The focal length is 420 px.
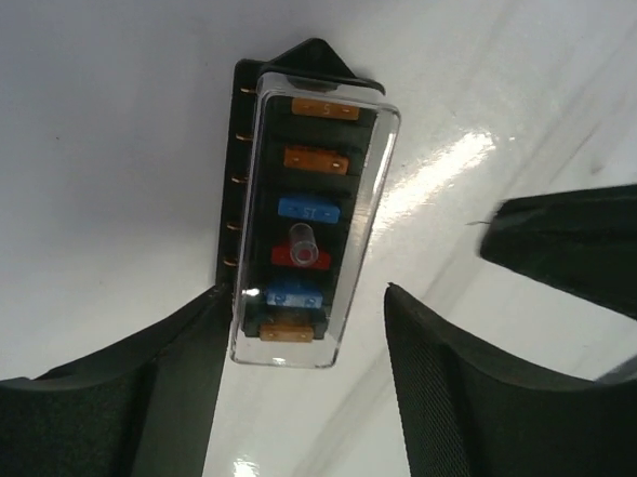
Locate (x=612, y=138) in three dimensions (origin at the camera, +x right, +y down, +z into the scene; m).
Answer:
(0.125, -0.042, 0.182)

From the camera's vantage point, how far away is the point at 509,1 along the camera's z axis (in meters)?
0.151

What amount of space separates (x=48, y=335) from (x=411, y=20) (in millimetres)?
189

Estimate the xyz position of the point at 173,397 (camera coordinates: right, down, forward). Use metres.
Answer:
(-0.031, 0.033, 0.088)

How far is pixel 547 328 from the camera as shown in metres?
0.224

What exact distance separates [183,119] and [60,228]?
63mm

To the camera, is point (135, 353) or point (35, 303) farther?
point (35, 303)

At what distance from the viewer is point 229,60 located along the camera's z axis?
0.465ft

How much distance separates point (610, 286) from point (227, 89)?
12.5 cm

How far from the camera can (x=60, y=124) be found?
0.461 ft

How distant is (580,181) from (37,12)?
215 millimetres

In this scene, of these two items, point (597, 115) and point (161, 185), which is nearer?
point (161, 185)

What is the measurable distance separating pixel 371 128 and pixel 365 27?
0.153 feet

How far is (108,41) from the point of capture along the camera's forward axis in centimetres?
13.3

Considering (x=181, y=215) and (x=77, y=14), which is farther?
(x=181, y=215)

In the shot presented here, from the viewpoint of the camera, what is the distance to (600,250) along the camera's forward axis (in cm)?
6.1

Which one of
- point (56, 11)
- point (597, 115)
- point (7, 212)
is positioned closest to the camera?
point (56, 11)

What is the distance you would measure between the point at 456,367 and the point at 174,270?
0.125m

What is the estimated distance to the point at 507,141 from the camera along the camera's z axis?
174 millimetres

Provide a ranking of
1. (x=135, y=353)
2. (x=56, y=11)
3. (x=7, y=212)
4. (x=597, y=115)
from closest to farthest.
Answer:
1. (x=135, y=353)
2. (x=56, y=11)
3. (x=7, y=212)
4. (x=597, y=115)

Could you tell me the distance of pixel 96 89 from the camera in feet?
0.453

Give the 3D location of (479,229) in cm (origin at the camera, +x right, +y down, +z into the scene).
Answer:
(7.1, -0.4, 19.0)

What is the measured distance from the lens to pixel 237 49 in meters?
0.141
